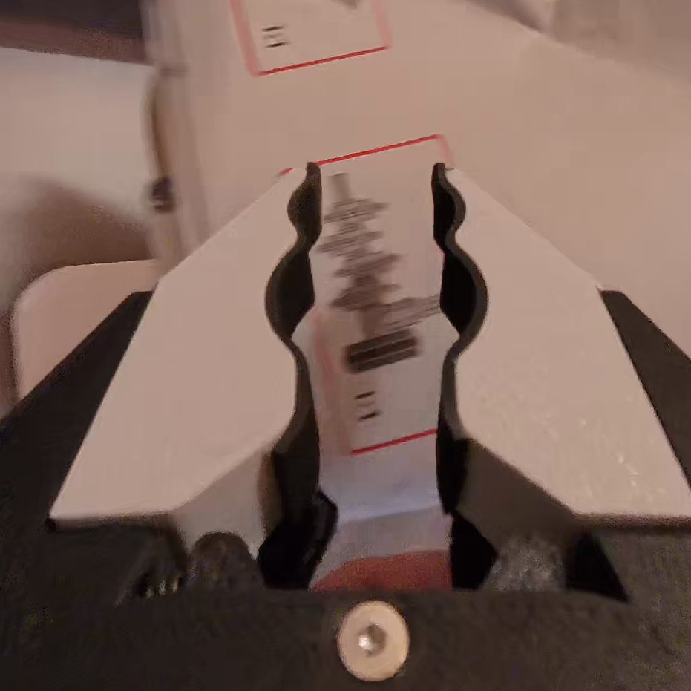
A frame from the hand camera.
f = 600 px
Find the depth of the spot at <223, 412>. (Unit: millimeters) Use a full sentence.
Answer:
The spot at <223, 412> lies at roughly 77 millimeters from the camera.
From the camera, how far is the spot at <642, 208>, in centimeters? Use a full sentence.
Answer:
From where the picture was taken, the spot at <642, 208> is about 15.1 centimeters away.
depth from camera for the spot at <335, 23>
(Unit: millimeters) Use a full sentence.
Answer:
From the viewpoint of this photo, the spot at <335, 23> is 169 millimeters away.
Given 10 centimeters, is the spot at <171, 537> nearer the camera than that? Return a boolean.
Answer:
true
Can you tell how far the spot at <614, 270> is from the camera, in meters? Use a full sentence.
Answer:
From the viewpoint of this photo, the spot at <614, 270> is 0.151 meters away.
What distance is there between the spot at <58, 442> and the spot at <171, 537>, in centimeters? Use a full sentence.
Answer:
In the real scene, the spot at <58, 442> and the spot at <171, 537> are separated by 1.9 centimeters, point to point.
